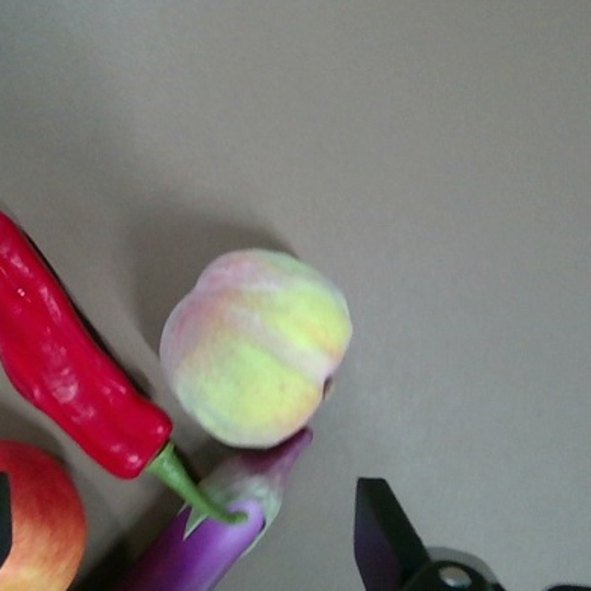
The yellowish-pink peach near (257,349) lies, in relation to the red chili pepper near (56,352), on the right side of it in the image.
The purple eggplant near (186,570), when compared with the red pomegranate-like fruit near (47,525) in the photo, sits on the right.
Toward the red chili pepper near (56,352), the purple eggplant near (186,570) must move in the image in this vertical direction: up.
The vertical direction in the picture that takes the red pomegranate-like fruit near (47,525) to the yellowish-pink peach near (257,349) is up.
